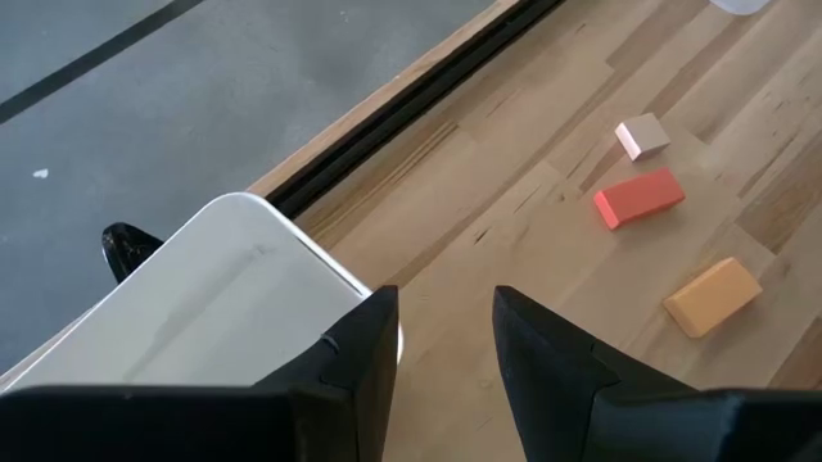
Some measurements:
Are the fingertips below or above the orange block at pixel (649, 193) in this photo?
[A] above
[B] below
[B] below
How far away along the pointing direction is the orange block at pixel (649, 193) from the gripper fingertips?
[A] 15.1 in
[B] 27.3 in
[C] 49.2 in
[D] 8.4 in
[D] 8.4 in
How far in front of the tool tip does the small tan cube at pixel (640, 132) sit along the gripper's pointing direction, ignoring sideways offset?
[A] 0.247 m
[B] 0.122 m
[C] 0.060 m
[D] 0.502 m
[A] 0.247 m
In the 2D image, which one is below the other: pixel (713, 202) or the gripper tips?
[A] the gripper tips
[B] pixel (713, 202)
[A] the gripper tips
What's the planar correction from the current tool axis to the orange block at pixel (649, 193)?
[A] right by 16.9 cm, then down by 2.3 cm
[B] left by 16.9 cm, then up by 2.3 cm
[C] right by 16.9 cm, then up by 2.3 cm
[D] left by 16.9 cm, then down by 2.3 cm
[A] right by 16.9 cm, then down by 2.3 cm
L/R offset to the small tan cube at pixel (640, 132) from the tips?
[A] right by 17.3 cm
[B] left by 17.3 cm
[A] right by 17.3 cm
